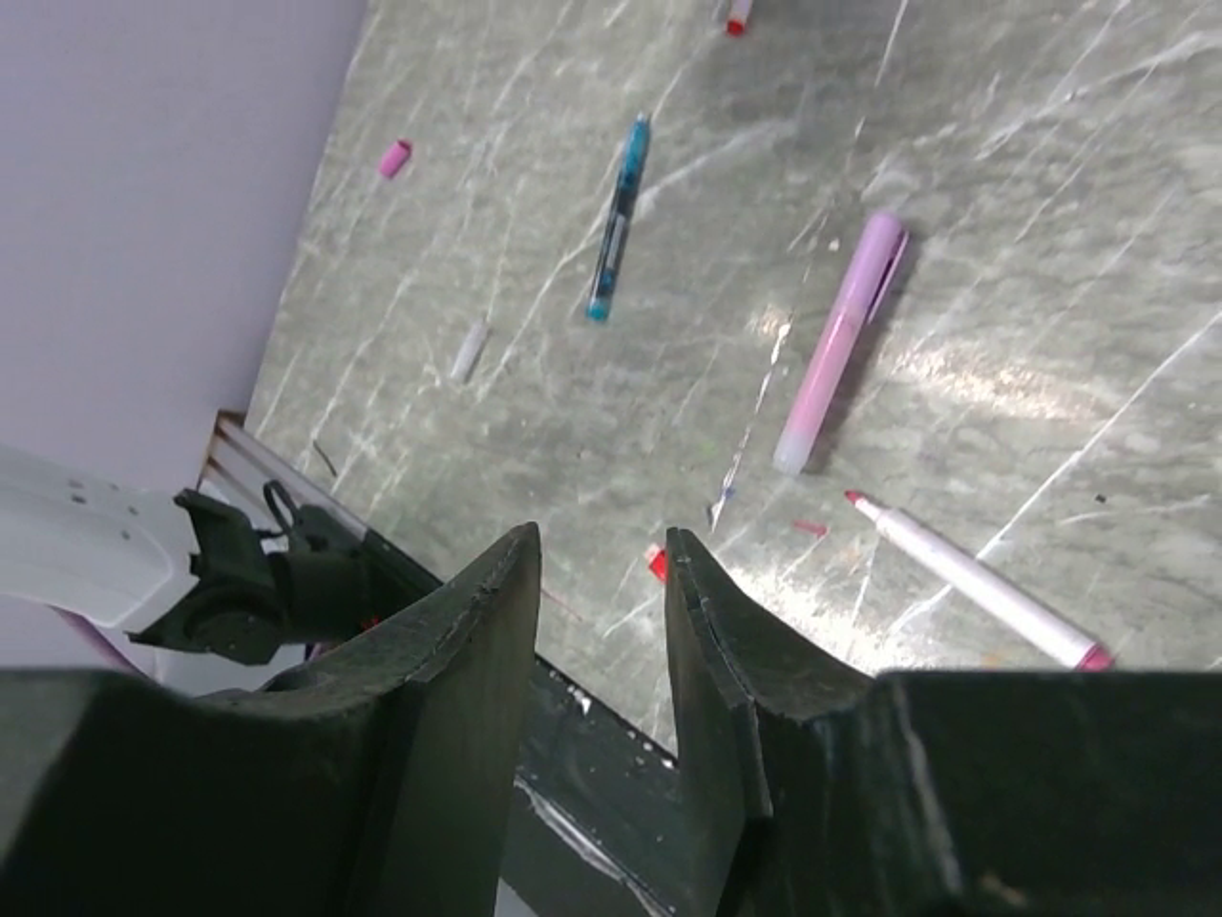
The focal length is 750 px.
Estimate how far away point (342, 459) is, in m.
0.579
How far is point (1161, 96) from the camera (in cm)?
27.3
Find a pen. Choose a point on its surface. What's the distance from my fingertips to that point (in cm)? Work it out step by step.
Where the fingertips would meet: pixel (598, 547), depth ≈ 14.9 cm
Pen: pixel (638, 138), depth ≈ 42.5 cm
Forward = object depth − fingertip depth = 42.5 − 14.9 = 27.6 cm
Right of the fingertips ≈ 1.3 cm
Down from the fingertips ≈ -19.8 cm
Straight-line distance = √(forward² + right² + down²) = √(27.6² + 1.3² + (-19.8)²) = 34.0 cm
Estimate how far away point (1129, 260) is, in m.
0.273
